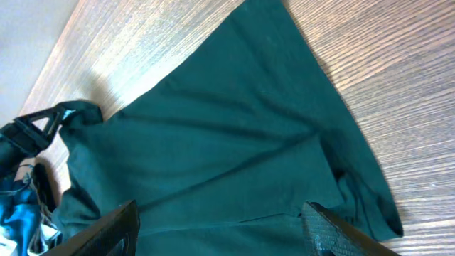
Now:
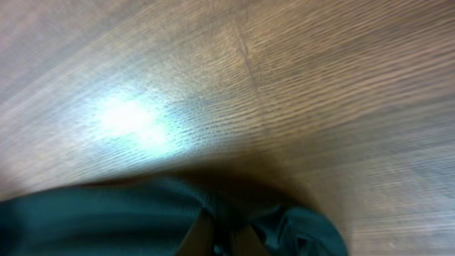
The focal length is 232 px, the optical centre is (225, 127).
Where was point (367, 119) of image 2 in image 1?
[392, 70]
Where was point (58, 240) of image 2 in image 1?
[148, 204]
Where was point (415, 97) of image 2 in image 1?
[437, 43]
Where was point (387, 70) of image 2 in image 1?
[406, 25]
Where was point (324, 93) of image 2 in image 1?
[351, 54]
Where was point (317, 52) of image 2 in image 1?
[342, 22]
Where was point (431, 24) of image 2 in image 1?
out of view
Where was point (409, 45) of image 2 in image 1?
out of view
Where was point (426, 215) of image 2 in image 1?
out of view
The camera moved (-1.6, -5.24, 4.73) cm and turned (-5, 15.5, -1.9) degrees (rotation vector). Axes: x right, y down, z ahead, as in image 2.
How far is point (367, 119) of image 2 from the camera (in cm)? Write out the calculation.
Match in image 1: (392, 70)
Lens distortion: small
With the camera's turn undone = (392, 70) rotated by (5, -15.5, 1.9) degrees = (315, 61)
Shift in y = 61 - 119 = -58 px
Pixels from centre = 61 - 127 = -66 px
Depth = (focal length × move down - pixels from centre × move ahead) / shift = (232 × (-5.24) - (-66) × 4.73) / (-58) = (-1215.68 - (-312.18)) / (-58) = -903.5 / (-58) = 15.6 cm
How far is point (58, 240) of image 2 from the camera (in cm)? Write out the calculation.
Match in image 1: (148, 204)
Lens distortion: small
With the camera's turn undone = (148, 204) rotated by (5, -15.5, 1.9) degrees = (70, 187)
Shift in y = 187 - 240 = -53 px
Pixels from centre = 187 - 127 = 60 px
Depth = (focal length × move down - pixels from centre × move ahead) / shift = (232 × (-5.24) - 60 × 4.73) / (-53) = (-1215.68 - 283.8) / (-53) = -1499.48 / (-53) = 28.3 cm
